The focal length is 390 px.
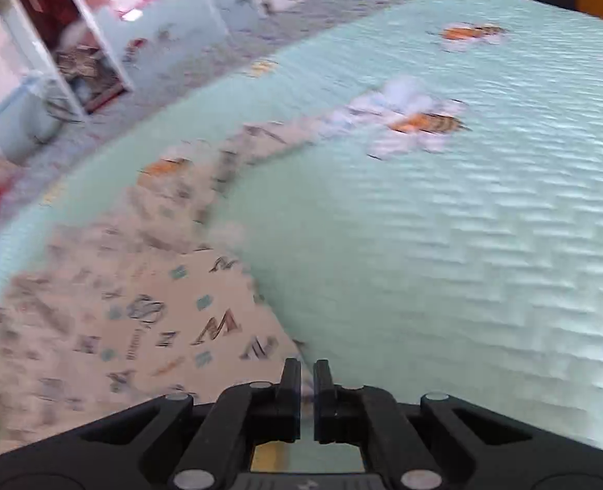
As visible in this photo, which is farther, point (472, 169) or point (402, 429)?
point (472, 169)

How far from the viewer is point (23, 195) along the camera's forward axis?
105.0 cm

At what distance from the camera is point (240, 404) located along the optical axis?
85 mm

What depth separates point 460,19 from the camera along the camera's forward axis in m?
0.62

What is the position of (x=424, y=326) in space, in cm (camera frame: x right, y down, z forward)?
(7.4, 4.9, 22.2)

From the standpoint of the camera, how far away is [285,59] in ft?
2.53

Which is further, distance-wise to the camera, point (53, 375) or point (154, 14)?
point (154, 14)

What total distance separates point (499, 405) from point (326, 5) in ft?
4.41

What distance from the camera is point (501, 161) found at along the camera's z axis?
0.976ft

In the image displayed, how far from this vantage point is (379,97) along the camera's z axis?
0.47 m

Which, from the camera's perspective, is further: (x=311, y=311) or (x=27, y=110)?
(x=27, y=110)

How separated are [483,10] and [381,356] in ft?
2.48

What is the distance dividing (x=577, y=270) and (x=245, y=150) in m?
0.36

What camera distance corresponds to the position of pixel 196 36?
2.10 meters

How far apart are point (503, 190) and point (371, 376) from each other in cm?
17.9

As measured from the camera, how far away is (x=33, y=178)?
1.12 meters

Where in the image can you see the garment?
(142, 321)

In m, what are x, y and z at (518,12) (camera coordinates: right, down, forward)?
(0.417, -0.468, 0.568)
